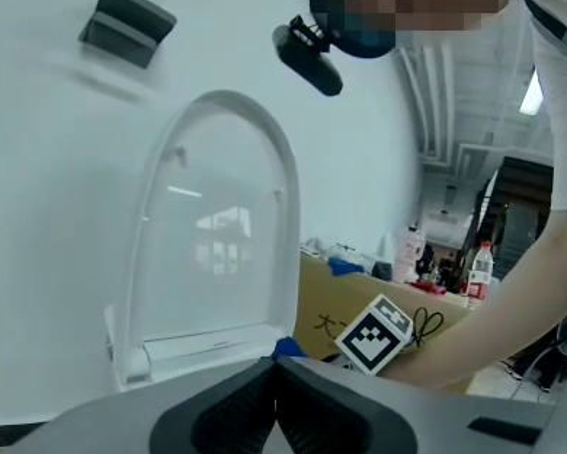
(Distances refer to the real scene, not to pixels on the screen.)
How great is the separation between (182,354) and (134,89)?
543 mm

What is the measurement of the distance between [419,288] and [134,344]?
1.051 meters

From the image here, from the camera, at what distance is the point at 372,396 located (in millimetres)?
64

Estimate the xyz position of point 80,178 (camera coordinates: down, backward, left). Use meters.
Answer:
(-0.106, -0.330, 0.393)

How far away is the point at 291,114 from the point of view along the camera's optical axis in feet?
2.585

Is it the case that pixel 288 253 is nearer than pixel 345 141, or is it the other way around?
pixel 288 253

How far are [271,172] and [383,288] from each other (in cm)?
52.3

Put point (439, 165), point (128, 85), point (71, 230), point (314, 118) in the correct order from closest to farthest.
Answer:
point (71, 230), point (128, 85), point (314, 118), point (439, 165)

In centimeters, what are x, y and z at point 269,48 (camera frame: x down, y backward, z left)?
(-60.9, -64.7, 3.7)

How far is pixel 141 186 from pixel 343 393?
337mm

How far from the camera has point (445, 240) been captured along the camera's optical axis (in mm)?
4006

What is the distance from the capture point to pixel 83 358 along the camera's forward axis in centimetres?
33.6

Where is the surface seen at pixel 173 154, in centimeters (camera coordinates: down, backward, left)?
(-12.1, -32.9, 17.7)

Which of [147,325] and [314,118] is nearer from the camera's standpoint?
[147,325]

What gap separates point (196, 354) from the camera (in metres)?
0.318

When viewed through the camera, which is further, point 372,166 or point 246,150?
point 372,166

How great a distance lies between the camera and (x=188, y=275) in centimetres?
35.6

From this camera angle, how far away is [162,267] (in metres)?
0.318

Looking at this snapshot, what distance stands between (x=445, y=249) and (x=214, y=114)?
5695 millimetres

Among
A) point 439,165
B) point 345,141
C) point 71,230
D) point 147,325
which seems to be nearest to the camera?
point 147,325

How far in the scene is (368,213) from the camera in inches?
64.90

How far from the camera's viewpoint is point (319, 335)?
0.785 metres

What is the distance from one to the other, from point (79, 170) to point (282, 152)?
44.5 cm
